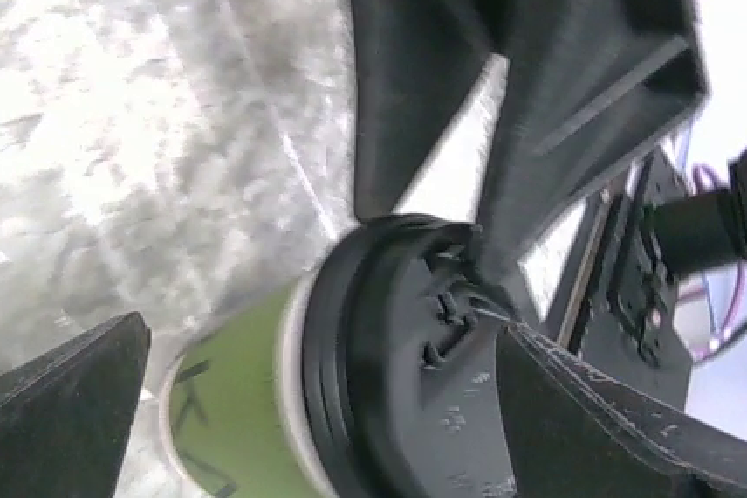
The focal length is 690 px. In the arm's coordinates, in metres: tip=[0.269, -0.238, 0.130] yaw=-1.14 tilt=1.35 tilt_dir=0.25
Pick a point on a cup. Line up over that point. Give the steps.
Cup: pixel (246, 416)
Where the gripper would land: (106, 409)
Offset right in the image: about 0.013 m
Offset up in the image: about -0.009 m
Image right, in the arm's axes = (cos(yaw), sin(yaw)) = (cos(-1.14), sin(-1.14)) = (0.418, -0.909)
Image up, in the arm's axes = (-sin(yaw), cos(yaw)) = (0.909, 0.418)
Move = offset right * image right + offset up * image up = 0.013 * (0.418, -0.909) + (-0.009) * (0.909, 0.418) = (-0.003, -0.016) m
Goal = tip + move = (0.269, -0.238) + (-0.003, -0.016) = (0.266, -0.254) m
Distance to move = sqrt((-0.003)^2 + (-0.016)^2) = 0.016 m
Lined up before moving (within 0.02 m)? 0.016 < 0.02, so yes
